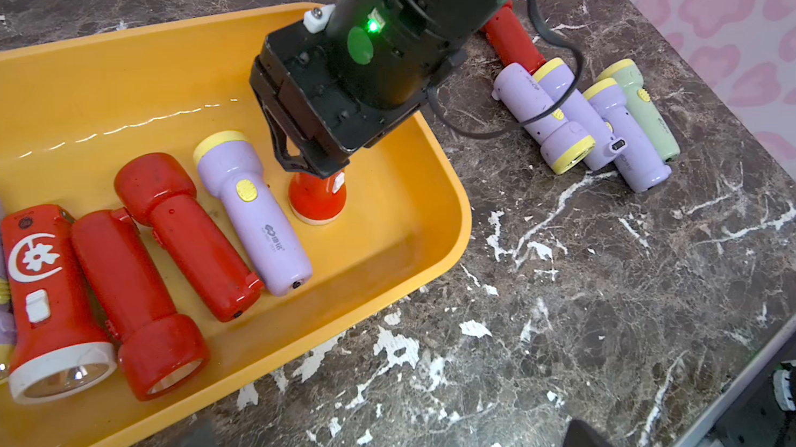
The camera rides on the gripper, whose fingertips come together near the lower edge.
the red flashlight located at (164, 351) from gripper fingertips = 17.6 cm
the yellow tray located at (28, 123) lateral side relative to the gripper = Left
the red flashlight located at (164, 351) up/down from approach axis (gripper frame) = 6.6 cm down
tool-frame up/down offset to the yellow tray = 3.6 cm up
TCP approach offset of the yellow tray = 20.7 cm
